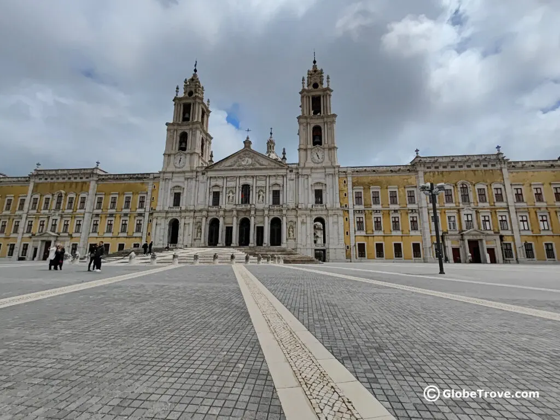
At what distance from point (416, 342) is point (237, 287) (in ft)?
15.9

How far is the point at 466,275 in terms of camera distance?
1158 centimetres

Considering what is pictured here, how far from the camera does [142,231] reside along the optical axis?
3284 centimetres

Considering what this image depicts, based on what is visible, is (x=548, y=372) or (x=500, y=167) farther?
(x=500, y=167)

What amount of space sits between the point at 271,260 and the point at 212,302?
1778cm

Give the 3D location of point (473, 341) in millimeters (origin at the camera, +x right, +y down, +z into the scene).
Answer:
(2337, 1590, 3143)

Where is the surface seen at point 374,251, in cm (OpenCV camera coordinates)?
(1060, 470, 2922)

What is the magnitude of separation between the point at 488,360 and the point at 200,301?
14.9 feet

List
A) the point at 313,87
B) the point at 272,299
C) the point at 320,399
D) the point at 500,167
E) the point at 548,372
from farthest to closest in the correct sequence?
the point at 313,87 → the point at 500,167 → the point at 272,299 → the point at 548,372 → the point at 320,399

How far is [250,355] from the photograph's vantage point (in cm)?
264

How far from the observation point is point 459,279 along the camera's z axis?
10.0 metres

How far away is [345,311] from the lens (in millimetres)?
4496

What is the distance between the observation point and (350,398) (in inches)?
73.4

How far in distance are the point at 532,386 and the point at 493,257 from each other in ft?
104

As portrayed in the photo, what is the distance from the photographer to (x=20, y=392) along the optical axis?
1941 mm

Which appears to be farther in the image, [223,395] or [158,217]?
[158,217]

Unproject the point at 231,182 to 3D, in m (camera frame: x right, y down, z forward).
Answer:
(-6.22, -3.48, 33.41)

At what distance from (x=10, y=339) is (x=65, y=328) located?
511 mm

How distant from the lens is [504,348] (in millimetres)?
2910

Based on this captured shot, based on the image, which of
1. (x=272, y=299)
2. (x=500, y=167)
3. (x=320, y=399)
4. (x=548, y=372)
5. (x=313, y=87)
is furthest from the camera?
(x=313, y=87)

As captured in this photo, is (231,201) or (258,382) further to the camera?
(231,201)

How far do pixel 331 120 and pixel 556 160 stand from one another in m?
25.2

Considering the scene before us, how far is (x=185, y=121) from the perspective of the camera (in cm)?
3797
